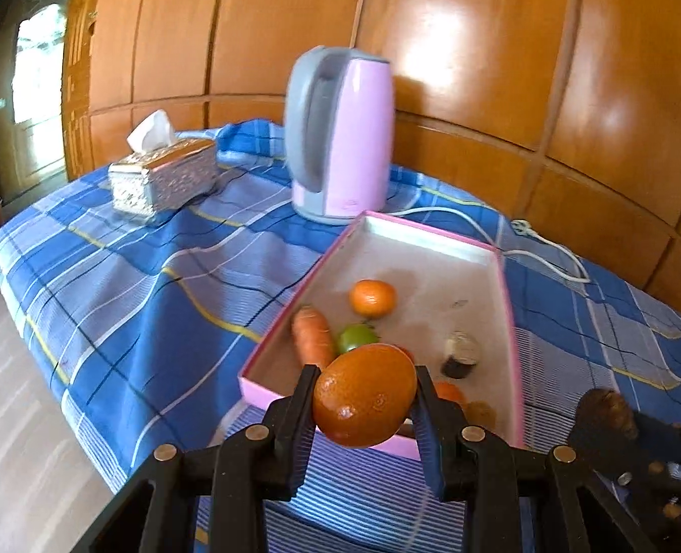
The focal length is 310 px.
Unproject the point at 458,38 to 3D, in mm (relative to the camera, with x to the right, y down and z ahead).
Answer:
(201, -435, 404)

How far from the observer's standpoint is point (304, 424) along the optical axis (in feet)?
0.28

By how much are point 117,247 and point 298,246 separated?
0.847ft

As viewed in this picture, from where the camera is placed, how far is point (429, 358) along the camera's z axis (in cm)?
24.6

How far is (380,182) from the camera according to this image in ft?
1.40

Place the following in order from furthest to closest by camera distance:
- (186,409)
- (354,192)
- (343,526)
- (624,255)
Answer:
(624,255), (354,192), (186,409), (343,526)

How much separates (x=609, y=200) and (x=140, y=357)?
29.44 inches

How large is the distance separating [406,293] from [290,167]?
7.85 inches

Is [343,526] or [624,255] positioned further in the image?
[624,255]

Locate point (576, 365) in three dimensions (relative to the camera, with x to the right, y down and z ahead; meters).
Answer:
(0.261, 0.096, 0.260)

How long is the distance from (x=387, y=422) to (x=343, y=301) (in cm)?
20.8

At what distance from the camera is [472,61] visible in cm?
42.0

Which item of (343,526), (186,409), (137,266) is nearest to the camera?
(343,526)

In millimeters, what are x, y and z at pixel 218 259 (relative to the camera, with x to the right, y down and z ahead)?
(-142, -21, 342)

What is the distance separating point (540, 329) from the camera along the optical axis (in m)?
0.30

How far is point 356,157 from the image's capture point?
0.38 meters

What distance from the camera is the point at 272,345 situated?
0.717ft

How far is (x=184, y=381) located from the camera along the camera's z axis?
19.2 cm

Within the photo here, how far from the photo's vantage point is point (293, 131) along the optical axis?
0.32m

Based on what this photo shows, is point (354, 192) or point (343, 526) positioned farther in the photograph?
point (354, 192)

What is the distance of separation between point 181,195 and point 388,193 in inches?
14.22

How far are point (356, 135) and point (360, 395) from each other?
350 mm

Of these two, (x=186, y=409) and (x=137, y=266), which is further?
(x=137, y=266)
